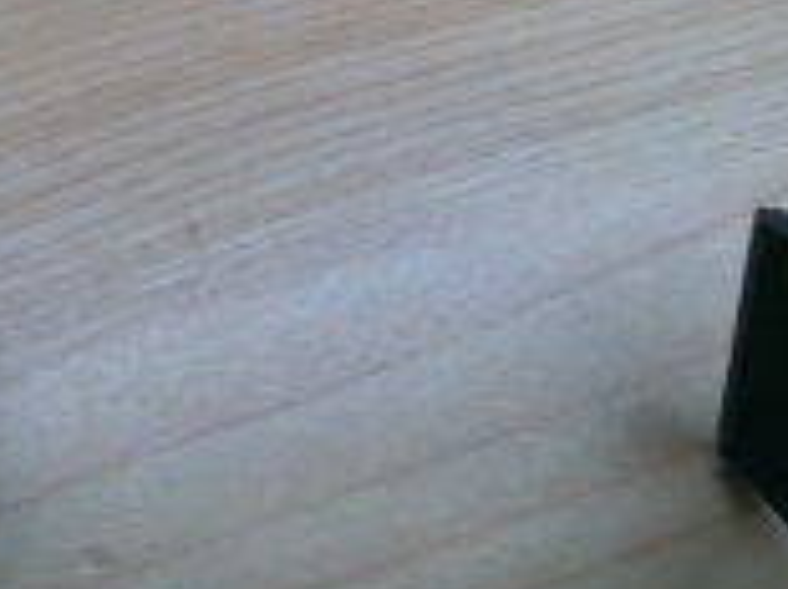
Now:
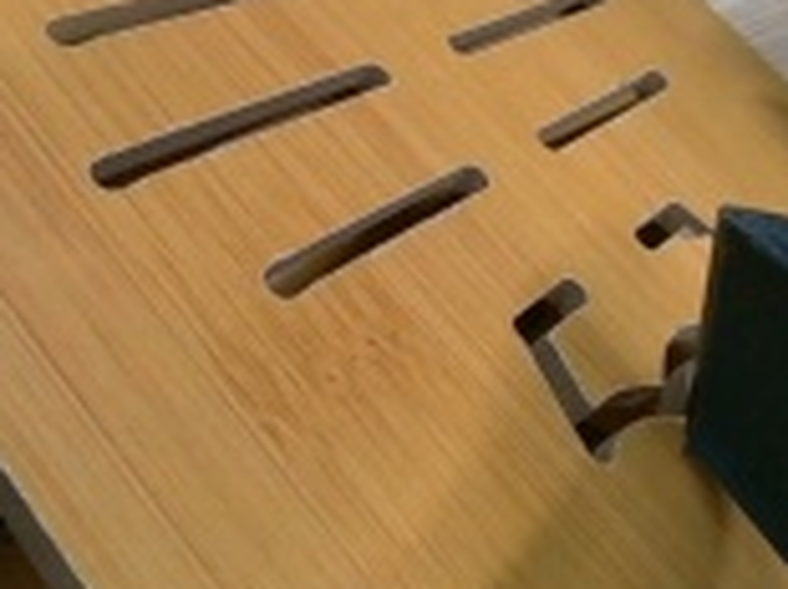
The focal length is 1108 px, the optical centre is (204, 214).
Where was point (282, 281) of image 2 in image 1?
out of view
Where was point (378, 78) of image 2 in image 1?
out of view
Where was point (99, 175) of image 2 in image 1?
out of view
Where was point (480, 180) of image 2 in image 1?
out of view
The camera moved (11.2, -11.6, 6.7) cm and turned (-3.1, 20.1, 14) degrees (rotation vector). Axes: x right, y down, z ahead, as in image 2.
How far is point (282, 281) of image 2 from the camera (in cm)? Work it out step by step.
In image 1: out of view, so can't triangulate
Estimated depth ≈ 8.8 cm
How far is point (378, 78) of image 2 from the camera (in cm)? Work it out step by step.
In image 1: out of view, so can't triangulate
Estimated depth ≈ 10.8 cm
